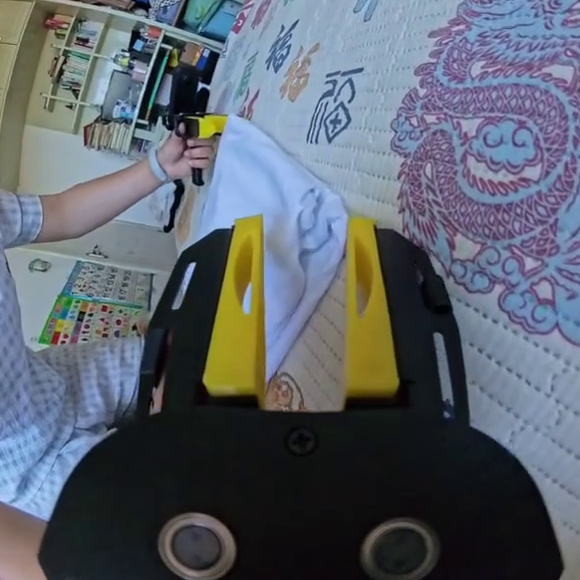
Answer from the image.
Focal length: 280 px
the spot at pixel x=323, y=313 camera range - 174 millimetres
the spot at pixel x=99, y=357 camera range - 520 millimetres
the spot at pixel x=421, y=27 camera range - 98 millimetres
